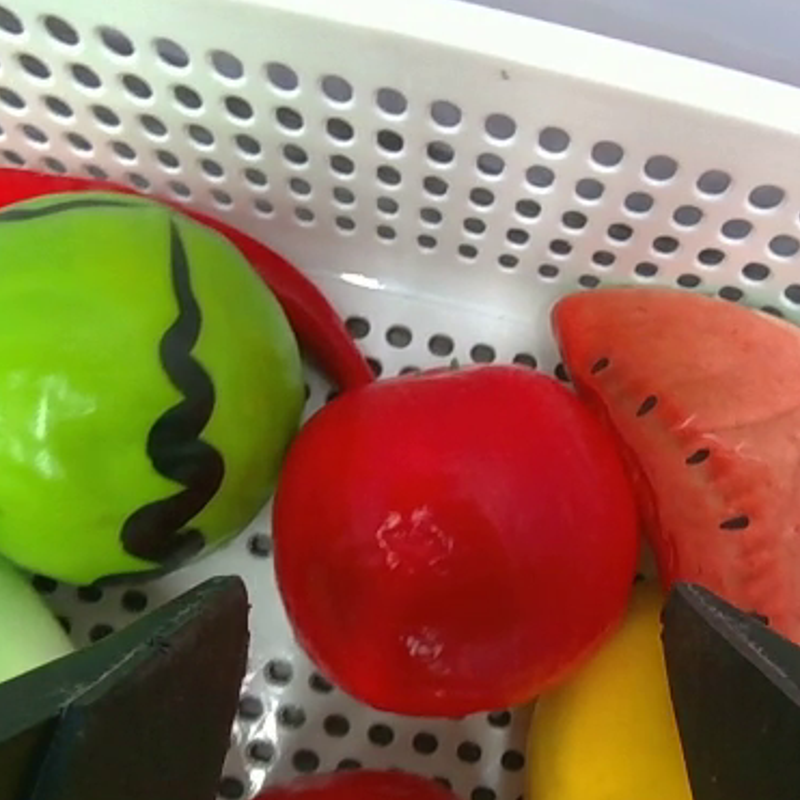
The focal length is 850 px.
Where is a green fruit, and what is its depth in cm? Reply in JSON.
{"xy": [91, 391], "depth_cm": 14.8}
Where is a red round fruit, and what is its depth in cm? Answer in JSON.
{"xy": [456, 527], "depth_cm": 16.0}
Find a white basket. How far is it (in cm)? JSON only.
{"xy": [456, 160], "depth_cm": 19.0}
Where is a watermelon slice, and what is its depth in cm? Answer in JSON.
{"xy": [796, 499], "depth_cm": 17.9}
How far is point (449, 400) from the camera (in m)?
0.171
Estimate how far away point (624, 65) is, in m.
0.160
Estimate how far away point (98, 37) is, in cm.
17.3
